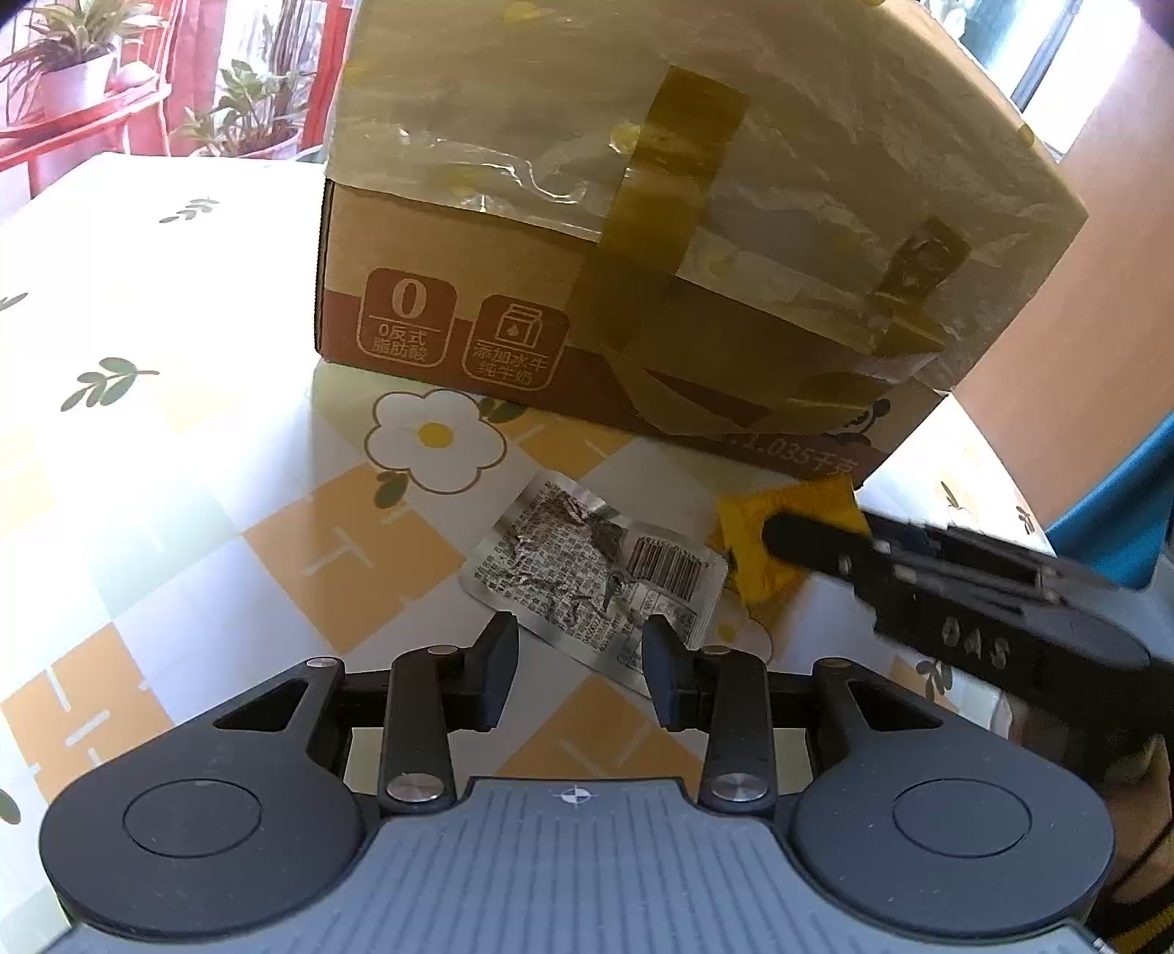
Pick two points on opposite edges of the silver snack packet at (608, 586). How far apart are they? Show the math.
True size ≈ 8.3 cm
Opposite edges: (494, 525), (705, 639)
Size in pixels = √((705 − 494)² + (639 − 525)²) = 240 px
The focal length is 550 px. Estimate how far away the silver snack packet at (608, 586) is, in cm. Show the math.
Depth = focal length × true size ÷ size in pixels = 550 × 8.3 ÷ 240 = 19.0 cm
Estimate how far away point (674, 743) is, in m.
0.158
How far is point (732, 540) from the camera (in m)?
0.203
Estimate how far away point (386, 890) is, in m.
0.043
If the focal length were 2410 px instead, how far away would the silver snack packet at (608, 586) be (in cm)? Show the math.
Depth = focal length × true size ÷ size in pixels = 2410 × 8.3 ÷ 240 = 83.3 cm
